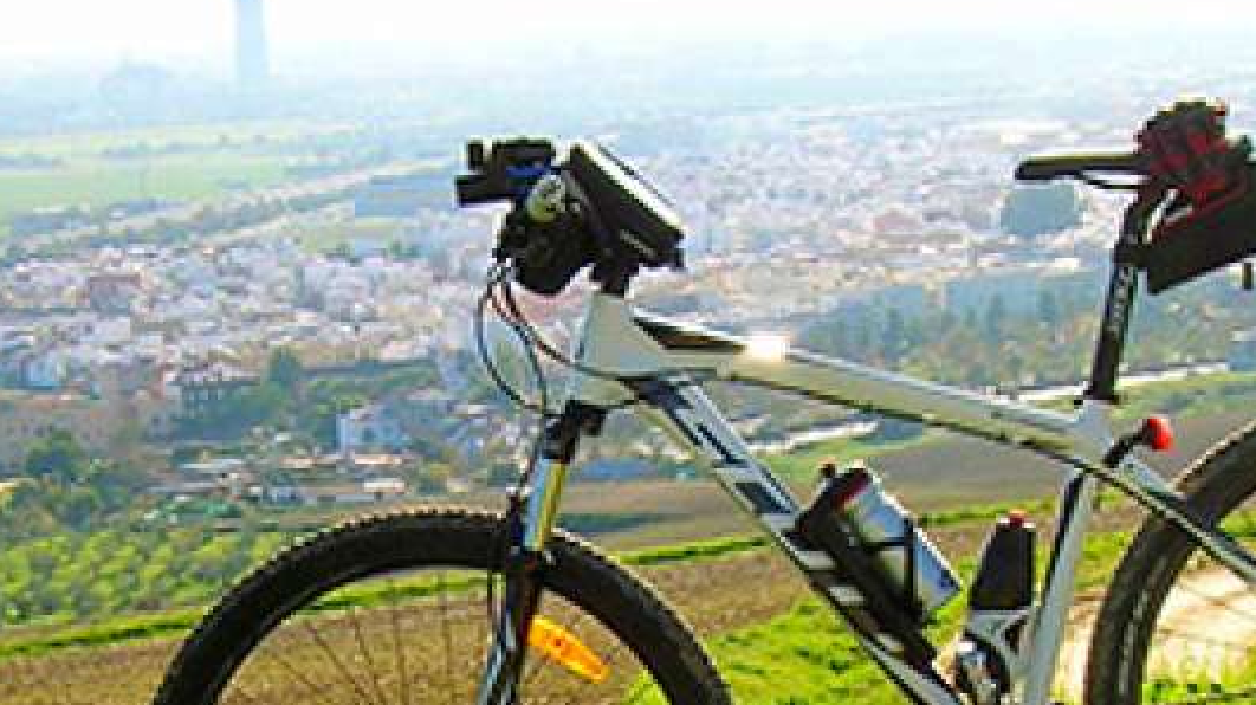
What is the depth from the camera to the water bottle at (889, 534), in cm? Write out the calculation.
Opposite edges: (831, 467), (948, 605)
Physical span parallel to the image plane ≈ 36.1 cm
Span in the image = √((948 − 831)² + (605 − 467)²) = 181 px
Focal length ≈ 2060 px
Distance = focal length × physical span / span in the image = 2060 × 36.1 / 181 = 410.9 cm
